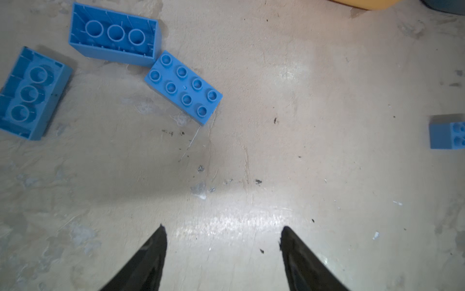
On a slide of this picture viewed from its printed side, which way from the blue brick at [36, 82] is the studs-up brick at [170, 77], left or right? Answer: right
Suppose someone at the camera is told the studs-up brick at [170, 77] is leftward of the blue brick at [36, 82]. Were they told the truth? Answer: no
